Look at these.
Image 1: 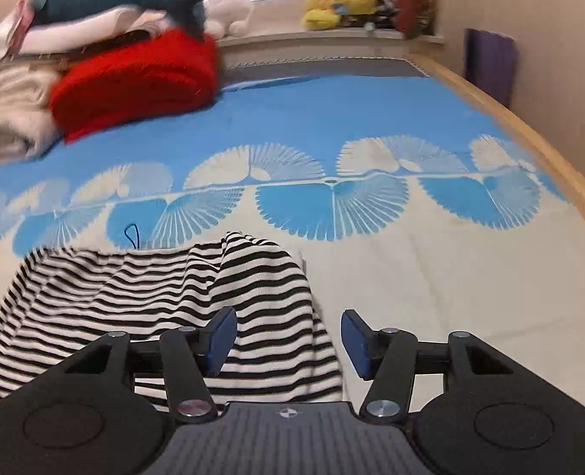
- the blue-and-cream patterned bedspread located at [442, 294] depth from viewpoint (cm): 35.0
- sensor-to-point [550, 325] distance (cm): 28.9
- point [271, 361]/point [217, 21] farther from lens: point [217, 21]
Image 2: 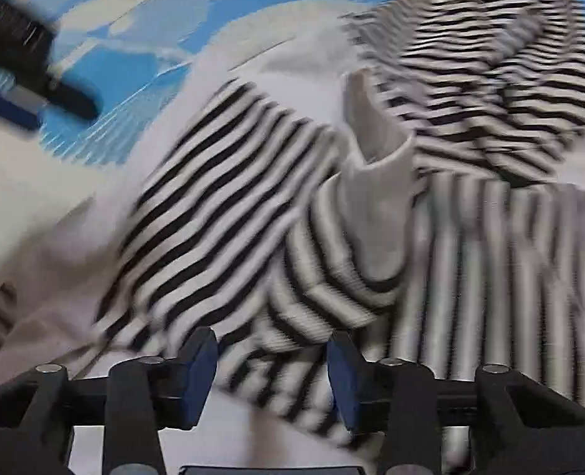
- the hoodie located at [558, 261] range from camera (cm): 23.9
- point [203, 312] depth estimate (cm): 24.8
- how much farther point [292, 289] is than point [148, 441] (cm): 17.6
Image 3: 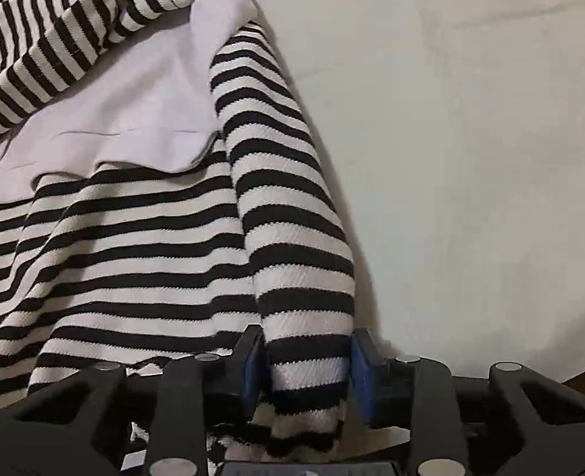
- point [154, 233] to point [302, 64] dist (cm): 12.3
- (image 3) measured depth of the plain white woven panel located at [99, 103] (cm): 26.0
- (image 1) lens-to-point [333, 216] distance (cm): 47.4
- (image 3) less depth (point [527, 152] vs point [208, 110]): point [527, 152]
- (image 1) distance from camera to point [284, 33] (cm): 113.1
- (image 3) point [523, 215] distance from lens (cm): 18.7
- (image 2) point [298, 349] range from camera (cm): 23.0
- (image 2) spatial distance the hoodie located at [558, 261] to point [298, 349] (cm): 15.6
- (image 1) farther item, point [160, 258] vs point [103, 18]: point [103, 18]
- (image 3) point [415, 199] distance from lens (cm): 20.1
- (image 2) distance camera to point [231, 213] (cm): 28.7
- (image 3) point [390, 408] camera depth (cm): 8.9
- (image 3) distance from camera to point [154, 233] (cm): 21.1
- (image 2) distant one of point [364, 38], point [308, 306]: point [364, 38]
